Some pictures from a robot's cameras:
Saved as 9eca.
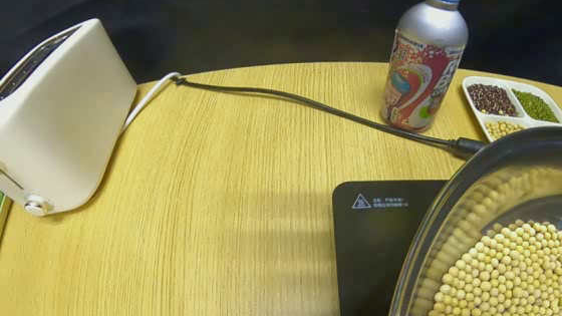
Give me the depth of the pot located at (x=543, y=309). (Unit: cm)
12.7
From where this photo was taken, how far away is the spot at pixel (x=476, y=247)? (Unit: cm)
16.4
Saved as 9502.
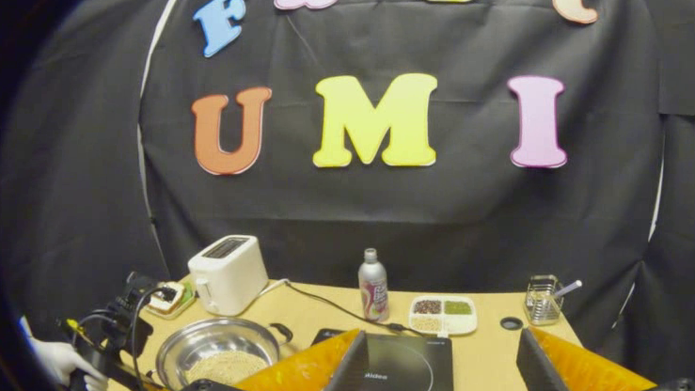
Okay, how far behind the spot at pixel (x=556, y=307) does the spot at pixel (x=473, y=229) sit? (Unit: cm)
26.7
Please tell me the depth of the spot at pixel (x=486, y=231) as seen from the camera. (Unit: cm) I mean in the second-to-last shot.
16.6
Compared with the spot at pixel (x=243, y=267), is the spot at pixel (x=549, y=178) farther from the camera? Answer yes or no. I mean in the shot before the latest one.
No
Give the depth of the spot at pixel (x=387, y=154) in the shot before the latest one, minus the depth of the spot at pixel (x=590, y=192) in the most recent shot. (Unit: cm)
-38.8
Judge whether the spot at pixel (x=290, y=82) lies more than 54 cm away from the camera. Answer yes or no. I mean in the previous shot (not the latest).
No
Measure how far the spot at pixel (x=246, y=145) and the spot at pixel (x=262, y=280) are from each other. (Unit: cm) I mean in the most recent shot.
46.3
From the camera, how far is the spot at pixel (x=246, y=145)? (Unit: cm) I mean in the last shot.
92.5
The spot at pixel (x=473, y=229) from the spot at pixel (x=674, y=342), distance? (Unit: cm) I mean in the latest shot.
75.7
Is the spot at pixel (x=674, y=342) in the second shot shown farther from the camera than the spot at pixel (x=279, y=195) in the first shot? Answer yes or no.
Yes
